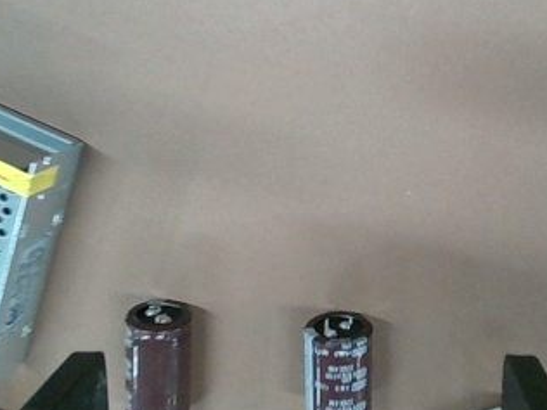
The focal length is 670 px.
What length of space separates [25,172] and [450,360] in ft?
0.665

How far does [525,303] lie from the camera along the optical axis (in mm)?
289

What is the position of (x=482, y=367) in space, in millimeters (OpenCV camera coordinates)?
(95, 74, 304)

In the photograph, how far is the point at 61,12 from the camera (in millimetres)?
305

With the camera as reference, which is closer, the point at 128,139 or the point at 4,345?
the point at 128,139

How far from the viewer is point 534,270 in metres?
0.283

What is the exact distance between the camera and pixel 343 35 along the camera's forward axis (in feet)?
0.899

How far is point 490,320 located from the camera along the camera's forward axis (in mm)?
296

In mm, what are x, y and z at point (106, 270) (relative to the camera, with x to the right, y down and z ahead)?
(-80, 31, 341)

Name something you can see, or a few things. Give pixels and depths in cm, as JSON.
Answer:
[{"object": "capacitor", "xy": [341, 376], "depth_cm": 29.4}]

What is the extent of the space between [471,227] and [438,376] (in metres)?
0.074

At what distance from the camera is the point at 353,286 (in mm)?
308

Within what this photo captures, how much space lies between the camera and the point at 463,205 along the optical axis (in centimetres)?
28.3

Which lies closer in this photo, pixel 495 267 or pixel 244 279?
pixel 495 267

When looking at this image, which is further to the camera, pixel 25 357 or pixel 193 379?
pixel 25 357

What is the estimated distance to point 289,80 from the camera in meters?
0.286

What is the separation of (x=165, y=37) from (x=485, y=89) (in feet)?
0.460

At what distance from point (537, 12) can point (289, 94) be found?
108 mm
